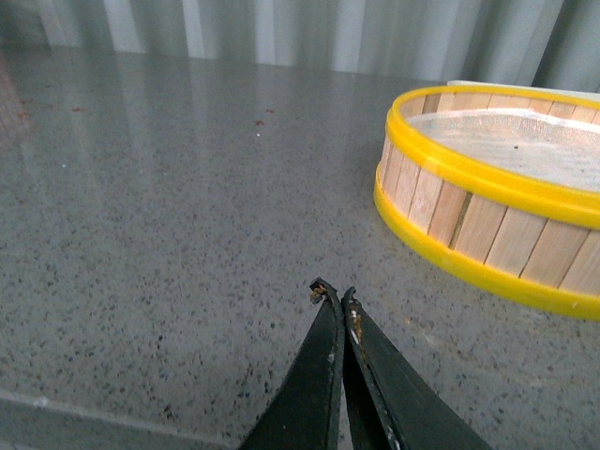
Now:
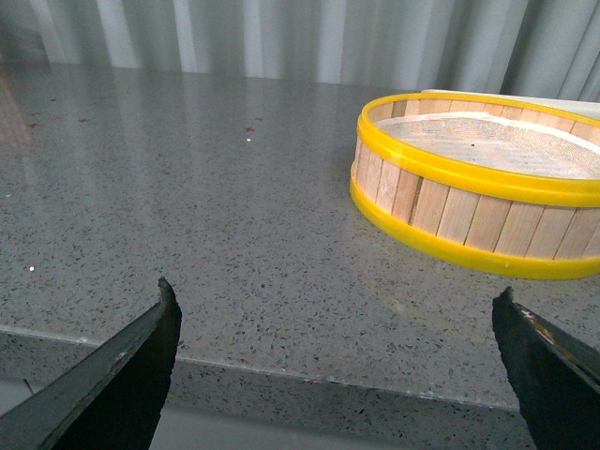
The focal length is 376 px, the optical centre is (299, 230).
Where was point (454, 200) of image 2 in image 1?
[512, 223]
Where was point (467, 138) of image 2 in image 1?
[508, 138]
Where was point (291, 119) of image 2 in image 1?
[305, 112]
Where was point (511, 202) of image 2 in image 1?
[589, 231]
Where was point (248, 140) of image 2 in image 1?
[258, 135]
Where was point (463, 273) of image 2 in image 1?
[517, 311]
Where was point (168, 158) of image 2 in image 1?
[167, 156]
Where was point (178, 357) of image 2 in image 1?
[162, 431]
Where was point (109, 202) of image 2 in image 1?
[95, 209]
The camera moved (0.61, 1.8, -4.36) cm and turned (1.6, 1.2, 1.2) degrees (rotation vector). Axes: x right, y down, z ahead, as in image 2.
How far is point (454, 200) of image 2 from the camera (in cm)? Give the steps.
In image 1: (512, 223)
Lens distortion: small
With the camera's turn undone = (512, 223) rotated by (-1.6, -1.2, -1.2) degrees = (502, 229)
Disparity in x = 502 - 454 = 48 px
Pixels from centre = 502 - 299 = 203 px
Depth = (focal length * move right - pixels from centre * move ahead) / disparity = (376 * 0.61 - 203 * (-4.36)) / 48 = (229.36 - (-885.08)) / 48 = 1114.44 / 48 = 23.2 cm
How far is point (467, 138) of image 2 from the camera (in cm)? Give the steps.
In image 1: (508, 138)
Lens distortion: small
With the camera's turn undone = (508, 138) rotated by (-1.6, -1.2, -1.2) degrees = (495, 146)
Disparity in x = 495 - 467 = 28 px
Pixels from centre = 495 - 299 = 196 px
Depth = (focal length * move right - pixels from centre * move ahead) / disparity = (376 * 0.61 - 196 * (-4.36)) / 28 = (229.36 - (-854.56)) / 28 = 1083.92 / 28 = 38.7 cm
